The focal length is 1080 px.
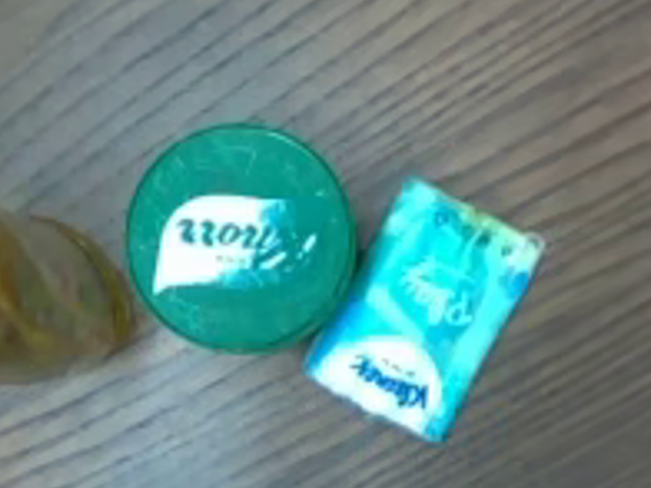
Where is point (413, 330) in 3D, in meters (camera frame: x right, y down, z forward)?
(0.027, 0.029, 0.361)

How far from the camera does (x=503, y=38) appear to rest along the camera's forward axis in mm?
395

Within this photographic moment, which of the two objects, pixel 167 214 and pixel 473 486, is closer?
pixel 167 214

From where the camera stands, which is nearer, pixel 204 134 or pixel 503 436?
pixel 204 134

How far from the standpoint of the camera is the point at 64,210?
39.0cm

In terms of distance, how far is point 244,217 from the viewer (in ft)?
0.99

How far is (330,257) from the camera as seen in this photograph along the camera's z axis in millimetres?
303

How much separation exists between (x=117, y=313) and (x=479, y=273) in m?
0.12

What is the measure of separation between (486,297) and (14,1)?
20.2cm

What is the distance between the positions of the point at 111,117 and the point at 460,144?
0.408 ft

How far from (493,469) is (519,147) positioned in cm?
11.1

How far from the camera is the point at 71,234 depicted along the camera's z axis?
36.1 cm

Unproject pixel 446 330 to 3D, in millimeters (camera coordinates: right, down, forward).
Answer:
(38, 28, 361)

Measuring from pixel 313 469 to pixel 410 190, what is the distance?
10.4cm

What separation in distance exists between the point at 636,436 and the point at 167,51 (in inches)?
8.31

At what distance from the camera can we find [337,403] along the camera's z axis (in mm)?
385

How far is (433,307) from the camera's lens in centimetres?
36.1

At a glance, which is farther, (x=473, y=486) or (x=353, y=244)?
(x=473, y=486)

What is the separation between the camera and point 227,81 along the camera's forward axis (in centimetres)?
39.4

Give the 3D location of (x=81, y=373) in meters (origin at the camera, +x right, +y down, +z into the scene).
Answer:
(-0.089, 0.047, 0.386)

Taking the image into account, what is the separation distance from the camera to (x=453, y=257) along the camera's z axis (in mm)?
362
